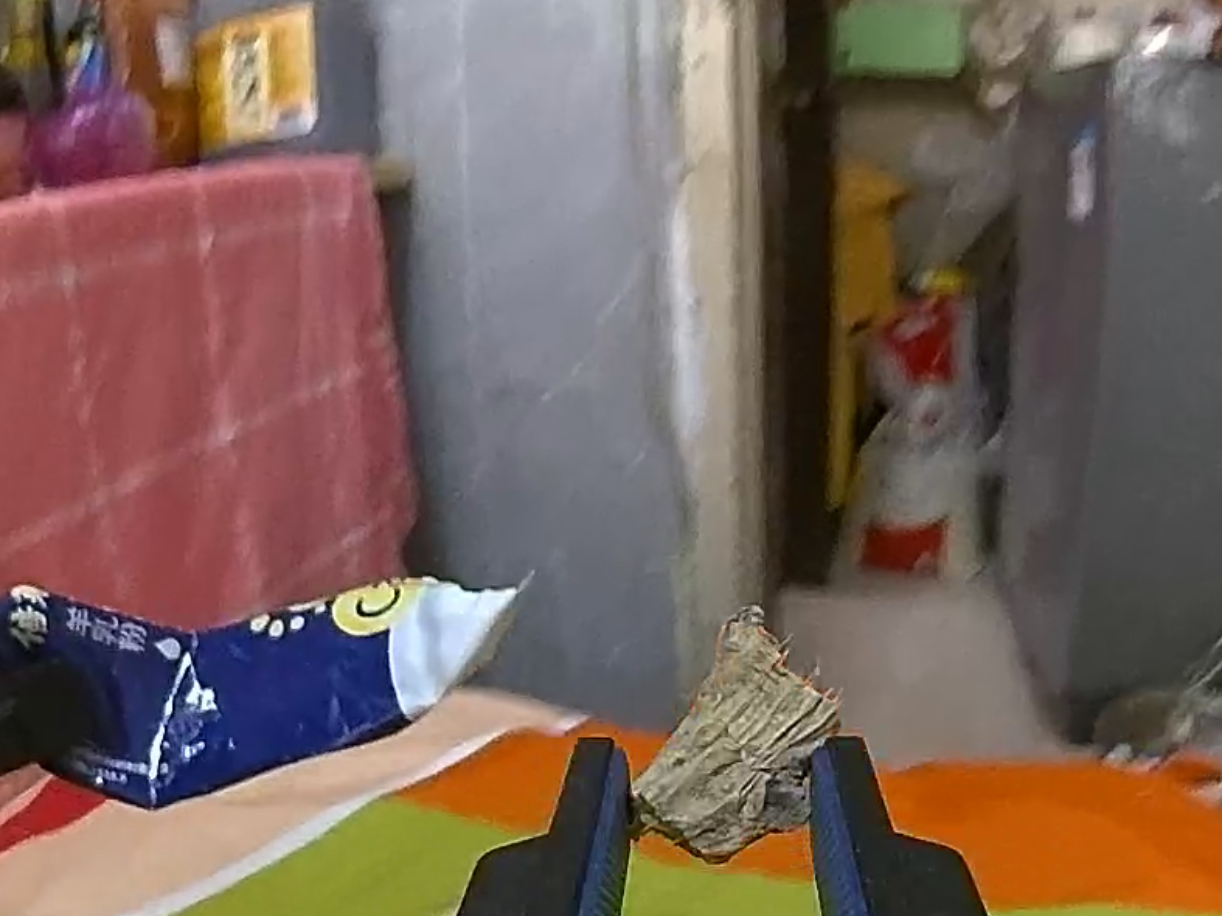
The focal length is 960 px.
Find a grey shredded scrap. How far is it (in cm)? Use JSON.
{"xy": [727, 783], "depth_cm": 12.1}
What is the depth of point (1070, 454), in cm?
111.2
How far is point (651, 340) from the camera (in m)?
0.698
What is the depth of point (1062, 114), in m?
1.054
